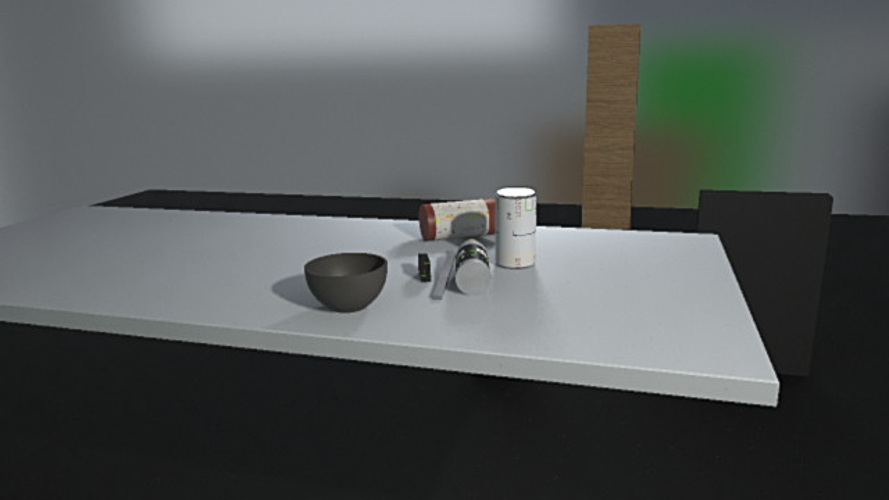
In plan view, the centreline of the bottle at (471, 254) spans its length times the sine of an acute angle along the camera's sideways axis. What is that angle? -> 2 degrees
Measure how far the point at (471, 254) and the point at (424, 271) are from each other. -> 0.08 m
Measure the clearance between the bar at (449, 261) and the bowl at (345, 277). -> 0.07 m
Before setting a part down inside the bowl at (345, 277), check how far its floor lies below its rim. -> 0.06 m
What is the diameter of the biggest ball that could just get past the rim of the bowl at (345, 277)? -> 0.11 m
